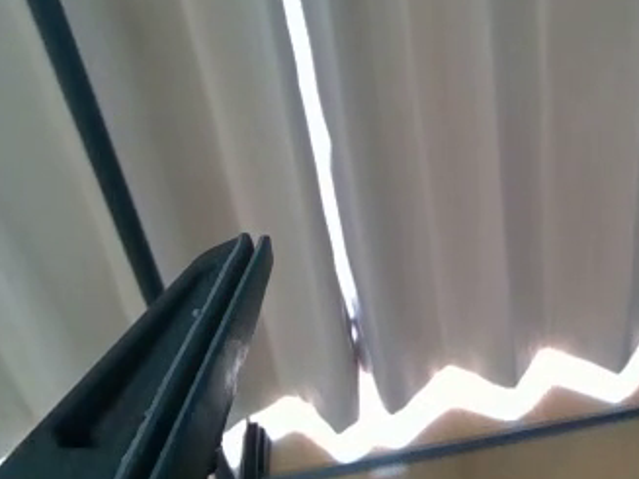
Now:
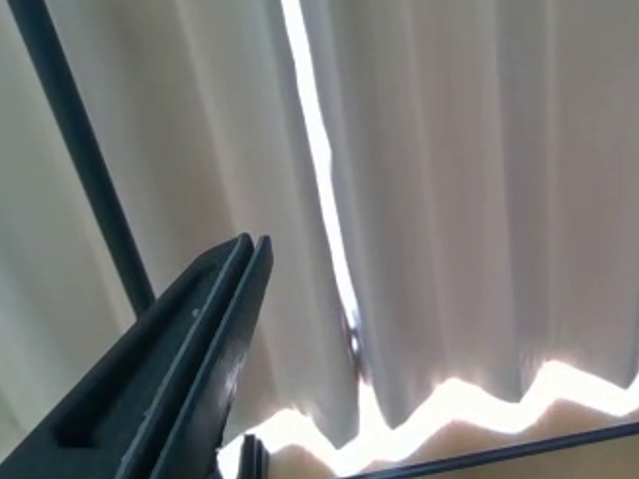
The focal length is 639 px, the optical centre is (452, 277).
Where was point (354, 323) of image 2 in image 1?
[354, 313]
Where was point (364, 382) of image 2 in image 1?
[364, 369]
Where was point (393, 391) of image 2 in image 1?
[392, 379]
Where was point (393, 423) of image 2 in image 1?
[392, 408]
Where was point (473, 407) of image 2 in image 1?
[471, 394]
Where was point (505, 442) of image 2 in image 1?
[502, 429]
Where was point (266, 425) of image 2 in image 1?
[268, 411]
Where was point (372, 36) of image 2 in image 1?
[370, 31]
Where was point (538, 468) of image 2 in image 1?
[534, 452]
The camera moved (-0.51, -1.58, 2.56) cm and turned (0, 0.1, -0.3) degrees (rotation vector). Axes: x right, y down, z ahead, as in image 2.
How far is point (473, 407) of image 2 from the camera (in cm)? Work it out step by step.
Match in image 1: (471, 394)
Lens distortion: small
With the camera's turn undone = (471, 394) rotated by (0, -0.1, 0.3) degrees = (469, 394)
Disparity in y = 394 - 407 = -13 px
Pixels from centre = 394 - 277 = 117 px
Depth = (focal length * move down - pixels from centre * move ahead) / disparity = (639 * (-1.58) - 117 * 2.56) / (-13) = (-1009.62 - 299.52) / (-13) = -1309.14 / (-13) = 100.7 cm
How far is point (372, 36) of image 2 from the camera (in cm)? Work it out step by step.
Match in image 1: (370, 31)
Lens distortion: small
With the camera's turn undone = (370, 31) rotated by (0, -0.1, 0.3) degrees = (370, 31)
Disparity in y = 31 - 36 = -5 px, too small to triangulate
Depth by eye ≈ 67.3 cm
